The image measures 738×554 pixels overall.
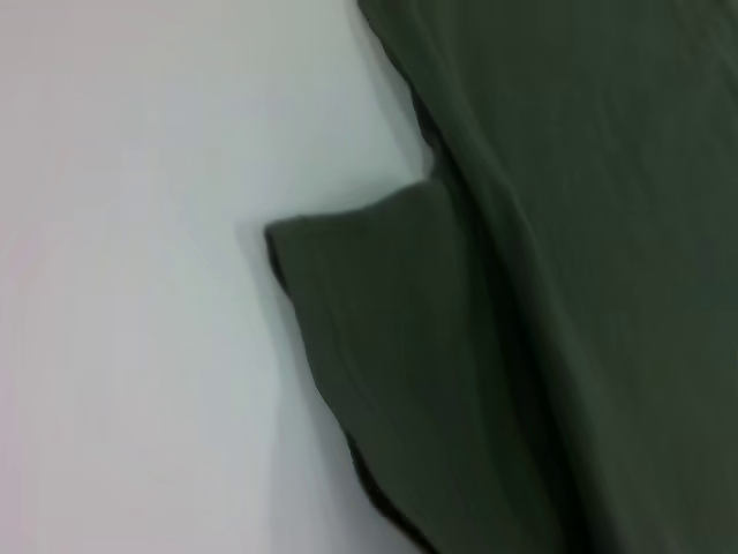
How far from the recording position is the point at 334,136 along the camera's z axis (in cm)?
27.2

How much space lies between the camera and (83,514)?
174 millimetres

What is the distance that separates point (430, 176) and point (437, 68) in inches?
2.44

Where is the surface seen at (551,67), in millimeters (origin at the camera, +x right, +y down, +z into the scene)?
(97, -109, 360)

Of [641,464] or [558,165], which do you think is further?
[558,165]

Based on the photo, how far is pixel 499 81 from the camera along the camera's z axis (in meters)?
0.335

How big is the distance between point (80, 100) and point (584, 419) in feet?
0.658

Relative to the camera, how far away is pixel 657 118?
0.380 metres

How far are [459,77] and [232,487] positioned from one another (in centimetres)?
21.3

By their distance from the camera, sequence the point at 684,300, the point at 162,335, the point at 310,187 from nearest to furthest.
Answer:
the point at 162,335 < the point at 310,187 < the point at 684,300

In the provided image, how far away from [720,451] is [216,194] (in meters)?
0.216

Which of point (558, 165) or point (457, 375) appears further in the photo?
point (558, 165)

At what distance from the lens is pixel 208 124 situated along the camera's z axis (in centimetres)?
24.8

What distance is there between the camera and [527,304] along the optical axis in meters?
0.266

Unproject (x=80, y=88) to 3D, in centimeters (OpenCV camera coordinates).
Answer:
(-9.2, -6.3, 23.3)

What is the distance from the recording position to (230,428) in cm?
20.0

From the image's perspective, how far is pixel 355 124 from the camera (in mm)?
281

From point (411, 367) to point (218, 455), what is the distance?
2.86 inches

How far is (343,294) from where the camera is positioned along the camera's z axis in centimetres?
23.8

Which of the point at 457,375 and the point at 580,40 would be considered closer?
the point at 457,375

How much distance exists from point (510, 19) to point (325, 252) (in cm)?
19.6

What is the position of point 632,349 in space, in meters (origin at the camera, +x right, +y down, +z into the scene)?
(0.109, 0.027, 0.286)

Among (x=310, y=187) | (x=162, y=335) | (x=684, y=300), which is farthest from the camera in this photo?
(x=684, y=300)
